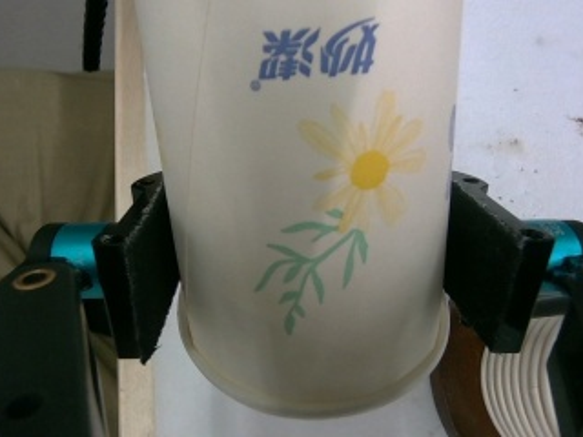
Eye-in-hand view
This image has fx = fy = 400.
> How far into the scene is pixel (538, 359), counting from the camera in inches? Just the number.
5.8
> Of the two, pixel (86, 121) and pixel (352, 381), which one is farther back?
pixel (86, 121)
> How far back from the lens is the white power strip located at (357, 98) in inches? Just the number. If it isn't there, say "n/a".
n/a
> At which pixel can you see the flowered paper cup, and how far away, in inches? If it isn't there, say "n/a".
(301, 199), 2.8 inches
